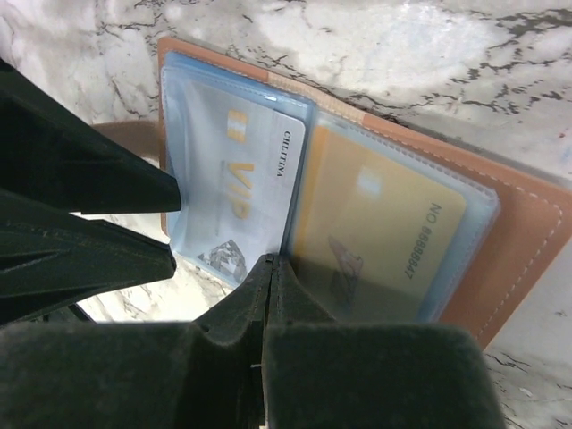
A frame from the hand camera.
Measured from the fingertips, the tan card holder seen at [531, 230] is 3.6 inches away.
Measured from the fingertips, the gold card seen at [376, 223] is 2.0 inches away.
